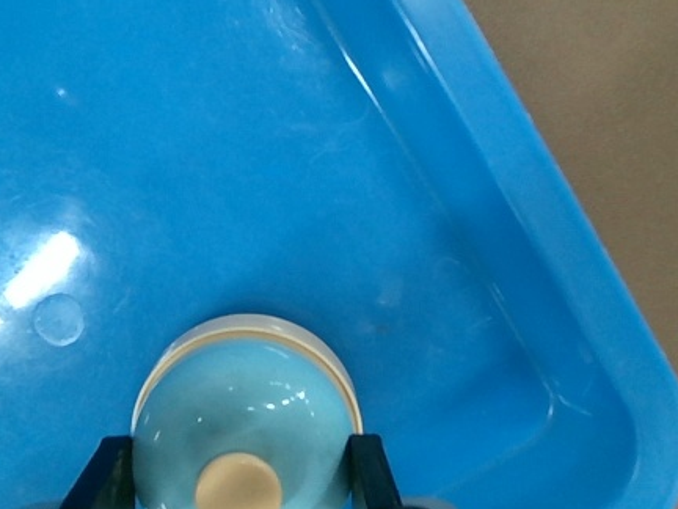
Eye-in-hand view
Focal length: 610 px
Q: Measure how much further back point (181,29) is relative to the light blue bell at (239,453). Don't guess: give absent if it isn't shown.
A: 2.7 cm, approximately.
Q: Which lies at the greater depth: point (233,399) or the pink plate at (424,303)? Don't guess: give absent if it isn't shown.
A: absent
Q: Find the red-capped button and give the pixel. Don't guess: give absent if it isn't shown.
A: absent
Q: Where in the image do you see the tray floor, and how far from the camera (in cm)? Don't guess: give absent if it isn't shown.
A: (88,143), 16.8 cm
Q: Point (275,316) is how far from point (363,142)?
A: It comes to 5.7 cm.
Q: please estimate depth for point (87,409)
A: It's 18.1 cm away.
